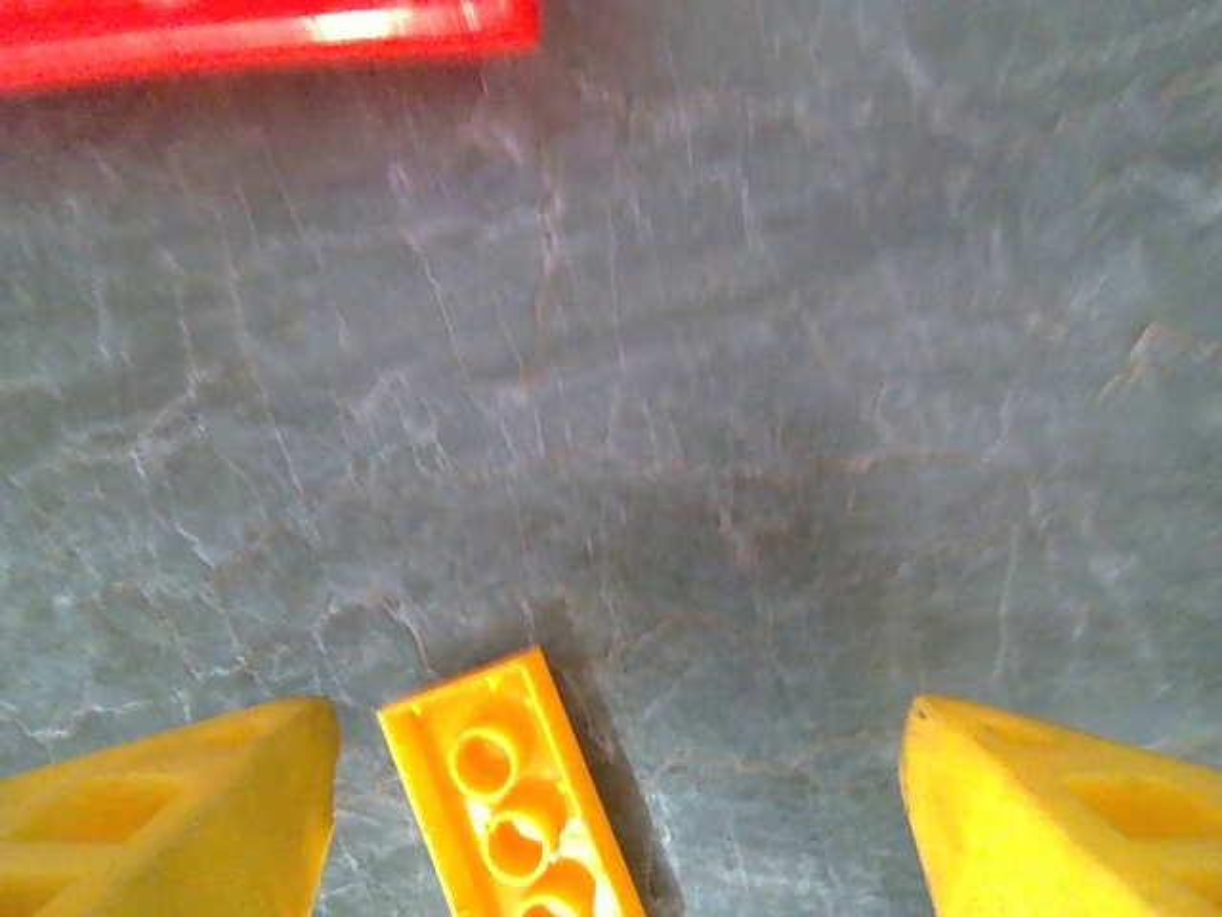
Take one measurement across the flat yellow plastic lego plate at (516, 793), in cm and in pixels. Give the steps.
Physical size ≈ 3.3 cm
Edge pixels: (429, 843), (593, 780)
Size in the image = √((593 − 429)² + (843 − 780)²) = 176 px
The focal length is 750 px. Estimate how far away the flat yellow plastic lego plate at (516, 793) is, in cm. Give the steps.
Depth = focal length × physical size / size in the image = 750 × 3.3 / 176 = 14.1 cm
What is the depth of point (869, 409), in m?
0.135
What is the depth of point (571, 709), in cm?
14.6
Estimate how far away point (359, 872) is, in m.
0.156
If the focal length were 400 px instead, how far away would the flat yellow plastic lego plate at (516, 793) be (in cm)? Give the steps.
Depth = focal length × physical size / size in the image = 400 × 3.3 / 176 = 7.5 cm
